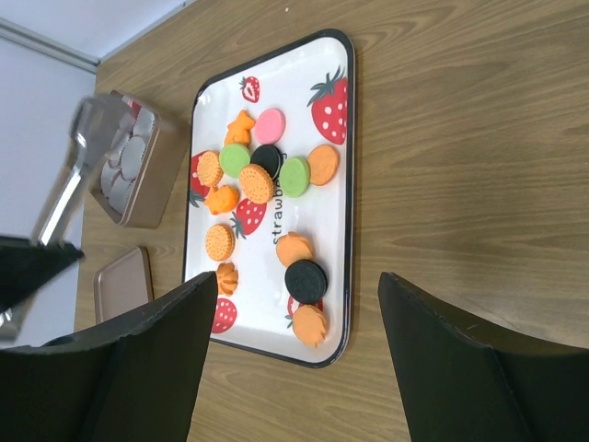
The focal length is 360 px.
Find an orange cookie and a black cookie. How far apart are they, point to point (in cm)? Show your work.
Orange cookie: pixel (256, 183), depth ≈ 41.4 cm
Black cookie: pixel (306, 278), depth ≈ 36.3 cm
Gap in the image plane ≈ 11.5 cm
Depth gap = 41.4 - 36.3 = 5.1 cm
Distance = sqrt(gap in the image plane^2 + depth gap^2) = sqrt(11.5^2 + 5.1^2) = 12.6 cm
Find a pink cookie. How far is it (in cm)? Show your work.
Position in the image: (271, 123)
Opposite edges: (269, 109), (269, 143)
Size in the image = 143 - 109 = 34 px
Actual size ≈ 4.2 cm
Distance = focal length * actual size / size in the image = 360 * 4.2 / 34 = 44.5 cm
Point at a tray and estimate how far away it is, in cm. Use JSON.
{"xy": [287, 73], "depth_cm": 43.0}
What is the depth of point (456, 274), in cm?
29.7
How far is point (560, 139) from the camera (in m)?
0.260
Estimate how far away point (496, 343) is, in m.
0.071
